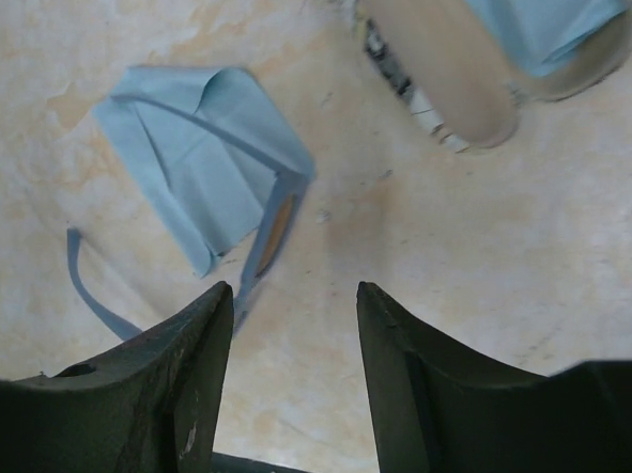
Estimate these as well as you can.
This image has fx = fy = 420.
> Tell me how far into the scene point (181, 379) sits, measured from the camera. (in cm)
It's roughly 8.0cm from the lens.
> What's the z-distance of point (54, 265) from the camera? (in cm)
Estimated at 31.4cm.
> Quick one: depth of point (594, 1)? (in cm)
It's 15.0cm away.
> How far is point (592, 190) from me, looking through this camera? (in cm)
19.8cm, roughly.
> At what distance from the camera does point (32, 173) appear? (in cm)
It's 30.9cm away.
